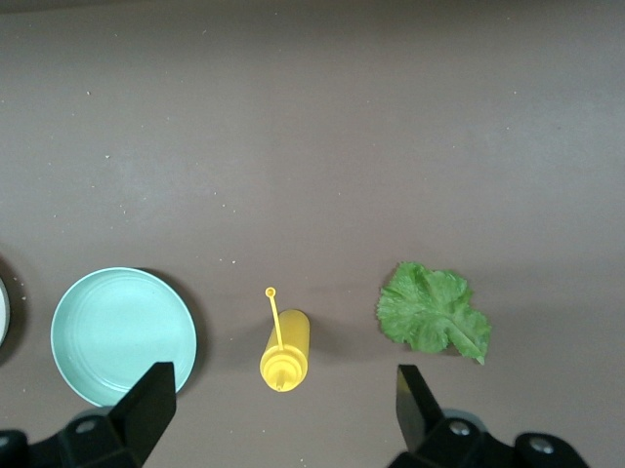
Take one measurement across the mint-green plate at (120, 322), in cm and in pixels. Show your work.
True span ≈ 19.5 cm
Edge pixels: (52, 350), (191, 318)
Span in pixels = √((191 − 52)² + (350 − 318)²) = 143 px
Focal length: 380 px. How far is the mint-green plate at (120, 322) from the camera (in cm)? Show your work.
Depth = focal length × true span / span in pixels = 380 × 19.5 / 143 = 51.8 cm
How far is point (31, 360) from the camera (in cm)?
53.5
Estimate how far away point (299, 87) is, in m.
0.492
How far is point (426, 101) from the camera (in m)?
0.487
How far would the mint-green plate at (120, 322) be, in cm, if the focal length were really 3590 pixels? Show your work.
Depth = focal length × true span / span in pixels = 3590 × 19.5 / 143 = 489.5 cm
